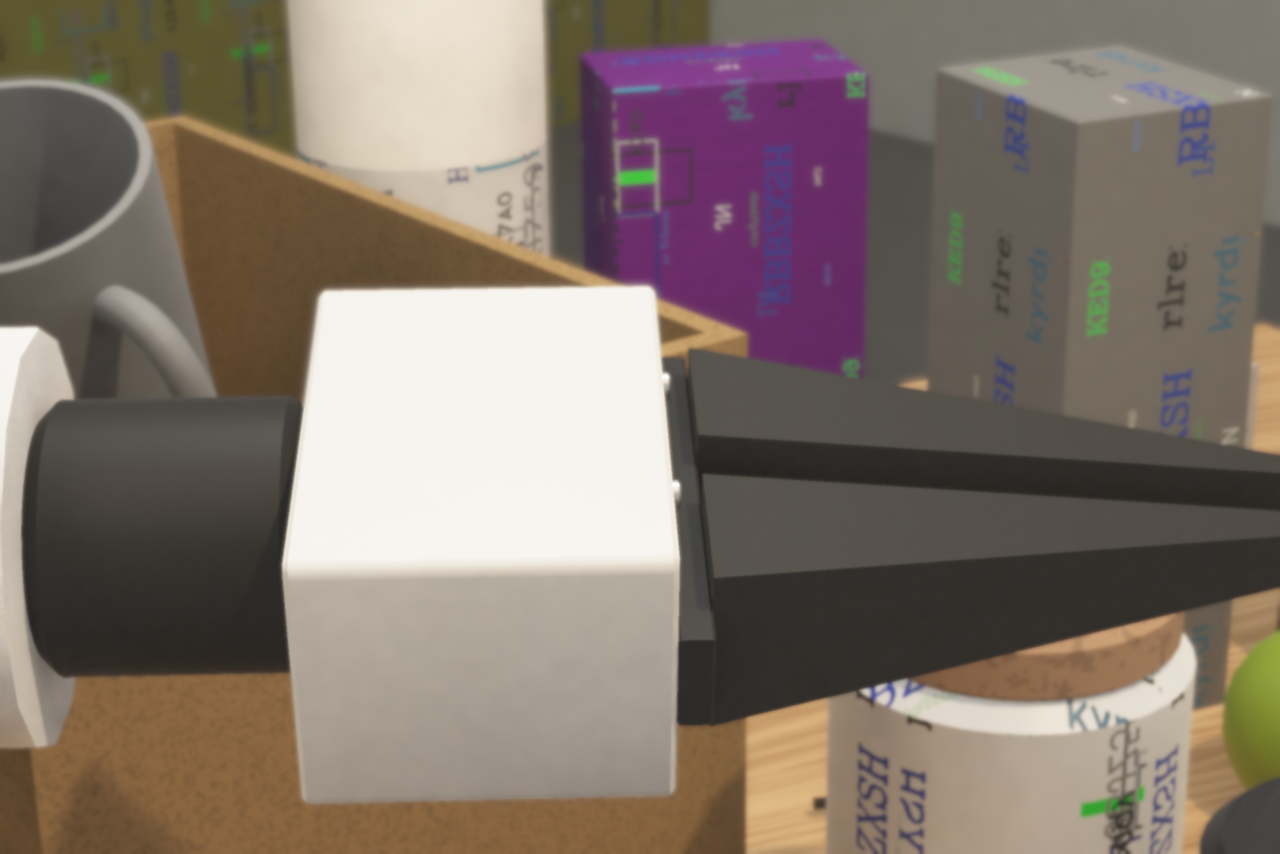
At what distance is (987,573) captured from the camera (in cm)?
40.5

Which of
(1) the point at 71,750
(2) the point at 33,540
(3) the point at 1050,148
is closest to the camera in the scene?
(2) the point at 33,540

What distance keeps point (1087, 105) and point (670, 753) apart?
0.37 m

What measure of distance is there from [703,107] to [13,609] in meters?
0.52

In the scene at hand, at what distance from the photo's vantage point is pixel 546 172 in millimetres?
872

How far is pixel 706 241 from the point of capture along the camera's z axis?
0.89 m

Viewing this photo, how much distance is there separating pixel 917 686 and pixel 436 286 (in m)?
0.23

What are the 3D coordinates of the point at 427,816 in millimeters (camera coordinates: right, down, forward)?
(-52, 95, 602)

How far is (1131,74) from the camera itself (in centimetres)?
74.8

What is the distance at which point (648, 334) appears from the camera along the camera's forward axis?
0.44 meters

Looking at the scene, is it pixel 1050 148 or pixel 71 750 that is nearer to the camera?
pixel 71 750

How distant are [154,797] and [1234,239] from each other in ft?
1.20

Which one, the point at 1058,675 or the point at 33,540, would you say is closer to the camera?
the point at 33,540

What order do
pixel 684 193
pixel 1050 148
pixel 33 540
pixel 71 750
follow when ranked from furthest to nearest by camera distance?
1. pixel 684 193
2. pixel 1050 148
3. pixel 71 750
4. pixel 33 540

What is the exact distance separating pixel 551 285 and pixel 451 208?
0.559 ft

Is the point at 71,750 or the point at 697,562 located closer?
the point at 697,562

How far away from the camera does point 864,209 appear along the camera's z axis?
0.90 metres

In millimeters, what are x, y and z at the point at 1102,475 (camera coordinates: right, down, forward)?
(81, 9, 434)

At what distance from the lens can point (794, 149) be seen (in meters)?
0.89

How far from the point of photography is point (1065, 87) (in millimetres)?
733

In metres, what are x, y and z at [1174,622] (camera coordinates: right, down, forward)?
(0.121, 0.044, 0.556)

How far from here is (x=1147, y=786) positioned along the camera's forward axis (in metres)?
0.56

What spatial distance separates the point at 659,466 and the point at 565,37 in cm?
401.4
